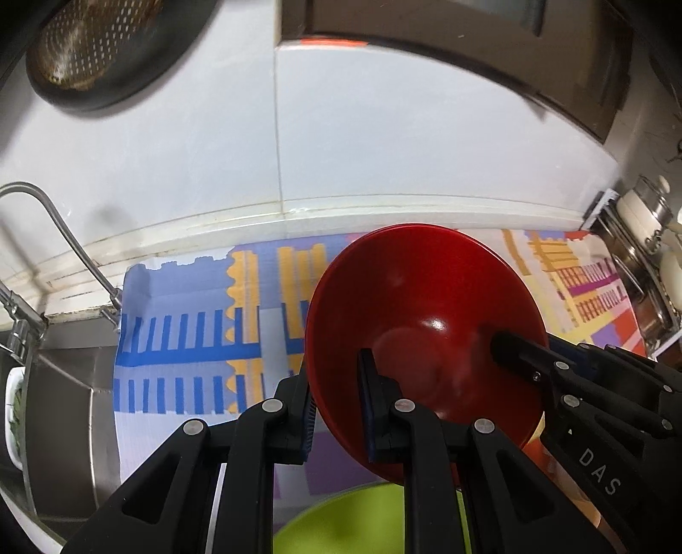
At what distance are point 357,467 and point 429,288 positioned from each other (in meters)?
0.166

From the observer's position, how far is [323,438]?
0.202m

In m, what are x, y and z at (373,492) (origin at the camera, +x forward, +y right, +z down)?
(0.158, 0.027, 0.157)

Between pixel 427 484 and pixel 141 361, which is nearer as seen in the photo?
pixel 427 484

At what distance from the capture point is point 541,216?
378mm

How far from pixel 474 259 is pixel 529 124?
1.006 feet

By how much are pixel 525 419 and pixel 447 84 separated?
29.5 cm

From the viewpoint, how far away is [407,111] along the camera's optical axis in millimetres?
221

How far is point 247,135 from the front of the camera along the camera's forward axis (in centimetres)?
21.3

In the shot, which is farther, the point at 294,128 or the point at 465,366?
the point at 294,128

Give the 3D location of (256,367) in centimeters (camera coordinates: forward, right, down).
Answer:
(23.5, -7.8, 7.5)

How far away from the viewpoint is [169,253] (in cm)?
28.5

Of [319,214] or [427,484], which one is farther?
[319,214]

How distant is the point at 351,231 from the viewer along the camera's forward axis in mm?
329

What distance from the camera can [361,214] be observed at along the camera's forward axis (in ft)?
1.033

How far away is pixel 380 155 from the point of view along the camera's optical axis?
10.35 inches

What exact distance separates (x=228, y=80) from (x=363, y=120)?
13.8cm
